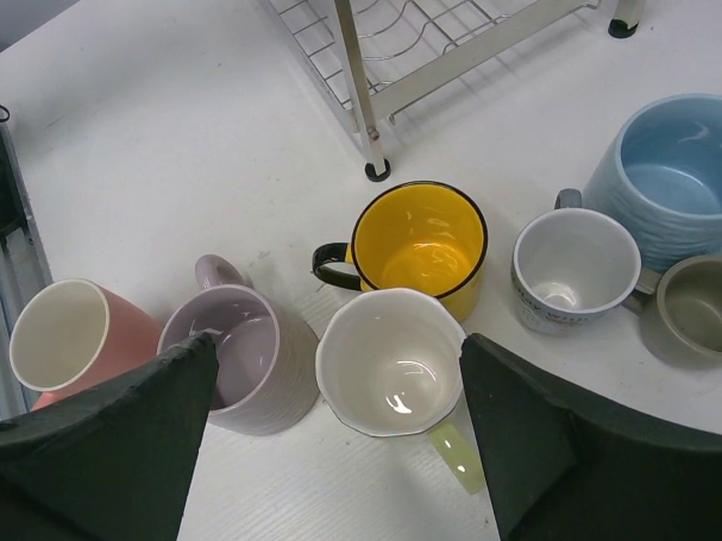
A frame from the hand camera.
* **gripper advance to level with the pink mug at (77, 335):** 5 in.
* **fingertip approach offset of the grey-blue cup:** 8 in.
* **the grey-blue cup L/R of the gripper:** Right.
